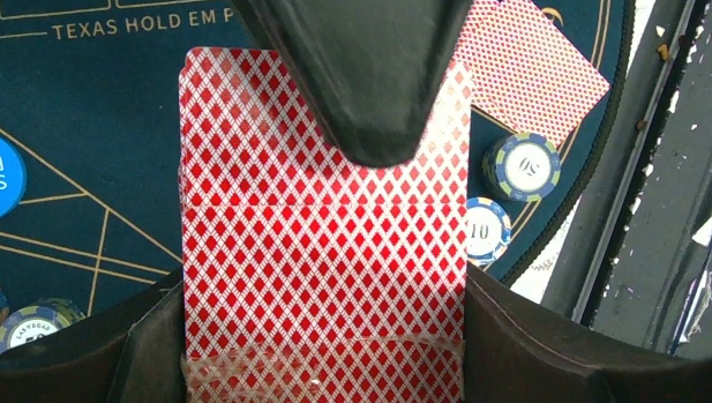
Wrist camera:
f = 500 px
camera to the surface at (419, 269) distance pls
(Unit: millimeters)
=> 113 mm.
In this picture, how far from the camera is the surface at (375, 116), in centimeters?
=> 8.3 cm.
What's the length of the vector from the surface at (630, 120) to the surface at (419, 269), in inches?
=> 11.4 in.
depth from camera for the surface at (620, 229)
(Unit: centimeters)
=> 33.2 cm.
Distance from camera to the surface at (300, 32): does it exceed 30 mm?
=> Yes.
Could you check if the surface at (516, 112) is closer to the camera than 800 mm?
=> Yes.
